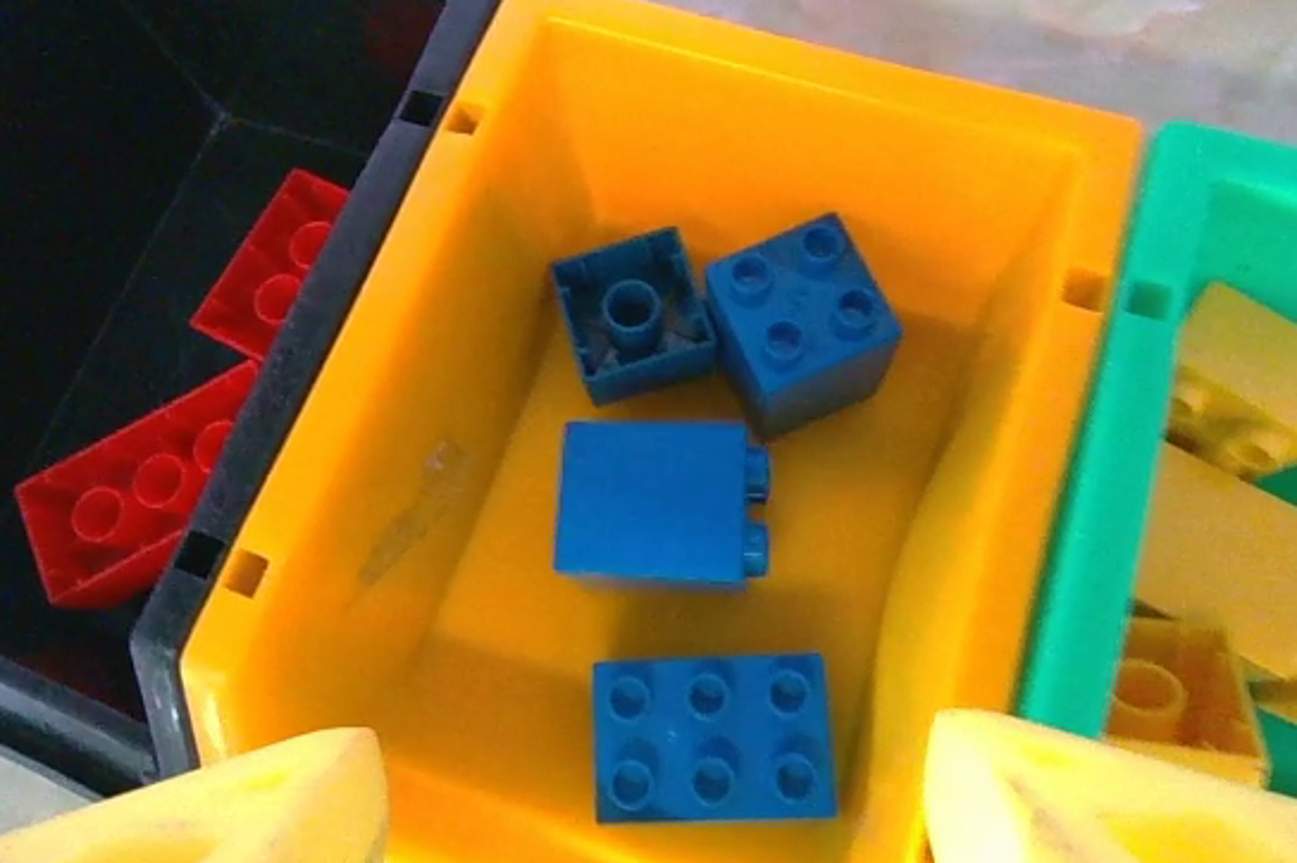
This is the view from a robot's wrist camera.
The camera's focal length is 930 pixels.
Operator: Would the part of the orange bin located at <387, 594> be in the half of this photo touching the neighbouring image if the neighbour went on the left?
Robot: Yes
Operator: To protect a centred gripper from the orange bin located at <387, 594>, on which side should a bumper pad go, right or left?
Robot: Left
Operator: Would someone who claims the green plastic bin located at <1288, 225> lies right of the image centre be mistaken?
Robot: No
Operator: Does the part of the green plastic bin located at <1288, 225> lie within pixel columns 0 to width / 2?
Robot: No
